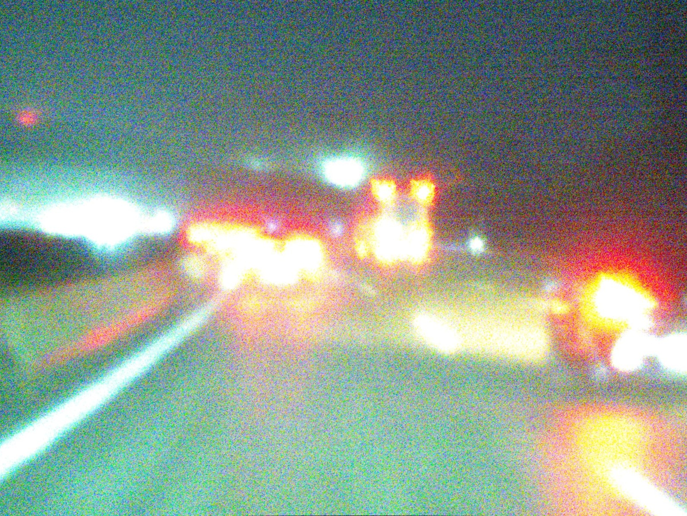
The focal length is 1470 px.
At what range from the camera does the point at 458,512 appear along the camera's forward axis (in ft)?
26.1

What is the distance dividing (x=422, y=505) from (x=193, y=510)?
1.28 meters

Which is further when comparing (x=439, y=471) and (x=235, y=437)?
(x=235, y=437)

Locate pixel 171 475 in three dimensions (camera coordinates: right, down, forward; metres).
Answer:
(-1.09, 1.36, 9.31)

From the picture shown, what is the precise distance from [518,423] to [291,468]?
8.64ft

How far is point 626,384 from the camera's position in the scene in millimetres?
12212

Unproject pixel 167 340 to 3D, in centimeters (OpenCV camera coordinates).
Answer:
(-244, 114, 2045)

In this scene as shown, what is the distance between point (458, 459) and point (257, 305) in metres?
25.7

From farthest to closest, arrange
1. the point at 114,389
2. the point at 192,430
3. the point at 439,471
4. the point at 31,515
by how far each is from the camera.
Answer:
the point at 114,389
the point at 192,430
the point at 439,471
the point at 31,515

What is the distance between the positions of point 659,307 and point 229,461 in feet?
14.2

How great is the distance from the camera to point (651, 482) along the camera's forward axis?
896cm

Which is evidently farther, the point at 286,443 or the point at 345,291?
the point at 345,291

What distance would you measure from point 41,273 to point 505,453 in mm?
10322

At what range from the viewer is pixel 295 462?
9.86 metres

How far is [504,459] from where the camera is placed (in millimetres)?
9936

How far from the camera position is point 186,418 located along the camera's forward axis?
12.1m

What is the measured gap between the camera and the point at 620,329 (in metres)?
12.3

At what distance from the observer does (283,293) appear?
3559 cm

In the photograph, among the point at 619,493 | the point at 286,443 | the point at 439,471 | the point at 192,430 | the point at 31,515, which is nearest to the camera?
the point at 31,515

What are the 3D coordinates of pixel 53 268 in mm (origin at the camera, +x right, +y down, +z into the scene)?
(-3877, 138, 19709)

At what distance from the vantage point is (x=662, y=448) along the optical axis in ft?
33.7

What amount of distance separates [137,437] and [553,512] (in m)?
4.07

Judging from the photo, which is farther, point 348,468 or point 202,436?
point 202,436
